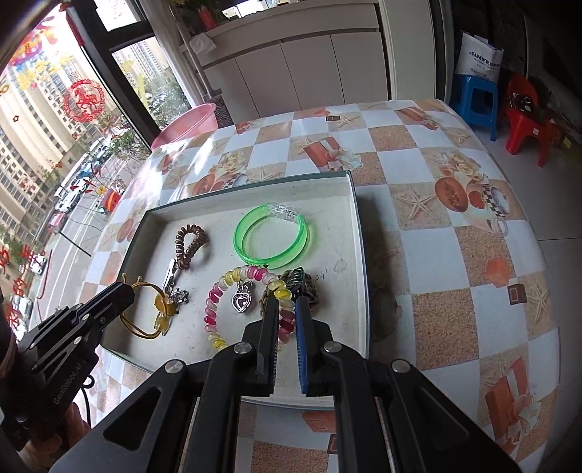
### Tell me the distance between the camera and the silver clip at x=169, y=273. Measure in mm. Roughly is fine. Answer in JSON.
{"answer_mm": 241}

### Identify the one closer to the camera: the spot at pixel x=138, y=306 or the heart pendant at x=241, y=302. Answer in JSON.
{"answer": "heart pendant at x=241, y=302"}

### What's the range from the camera to the dark clip at x=298, y=277? Measure in mm. Roughly is fine. Answer in JSON.
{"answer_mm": 184}

### what's the real distance the dark clip at x=298, y=277 to the heart pendant at x=241, y=302
Measure in mm. Roughly is fine. Answer in JSON.
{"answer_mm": 60}

### quick check: the spot at pixel x=323, y=58 or the spot at pixel x=198, y=101 closer to cam? Answer in JSON.
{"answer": "spot at pixel x=323, y=58"}

### Next, the distance between the spot at pixel x=119, y=297 and the silver clip at x=169, y=273. Measure in mm. Roughly is fine. Answer in JSON.
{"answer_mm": 107}

### Determine whether the spot at pixel x=158, y=171 is located at a distance greater than 600 mm from the camera. Answer in JSON.
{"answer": false}

